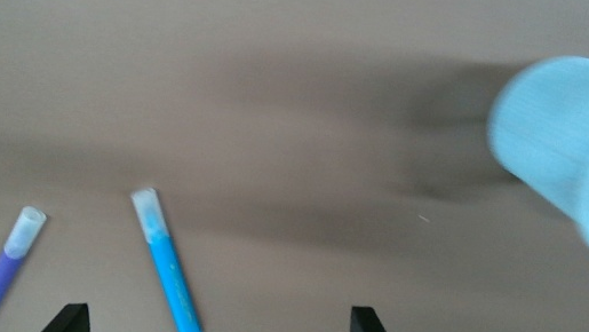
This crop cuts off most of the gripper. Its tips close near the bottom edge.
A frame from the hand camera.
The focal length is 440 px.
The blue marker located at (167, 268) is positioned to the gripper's left.
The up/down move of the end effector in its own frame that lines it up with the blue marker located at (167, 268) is 3.6 centimetres down.
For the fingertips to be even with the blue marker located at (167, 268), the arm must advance 14.5 centimetres.
